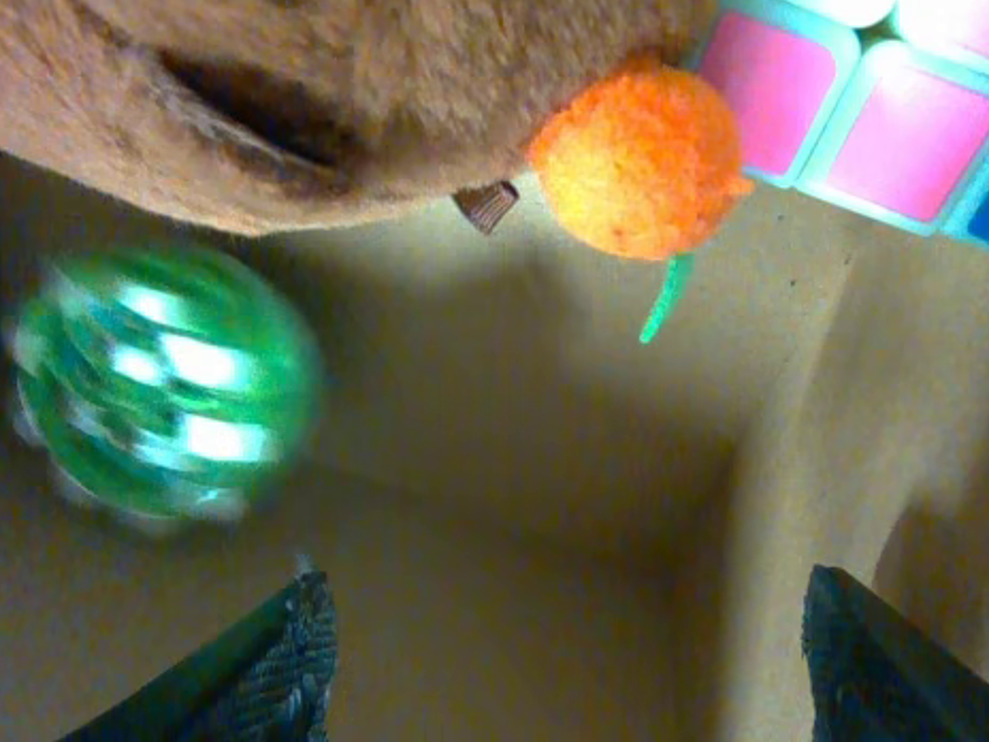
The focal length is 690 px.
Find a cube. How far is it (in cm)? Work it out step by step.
Position in the image: (921, 114)
Edges: (838, 105), (970, 171)
Size in the image = sqrt((970 - 838)^2 + (171 - 105)^2) = 148 px
True size ≈ 1.8 cm
Distance = focal length * true size / size in the image = 690 * 1.8 / 148 = 8.4 cm
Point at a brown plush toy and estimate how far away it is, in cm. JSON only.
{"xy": [256, 101], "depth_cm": 7.0}
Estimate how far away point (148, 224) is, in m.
0.16
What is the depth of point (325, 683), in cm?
9.2
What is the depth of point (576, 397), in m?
0.18
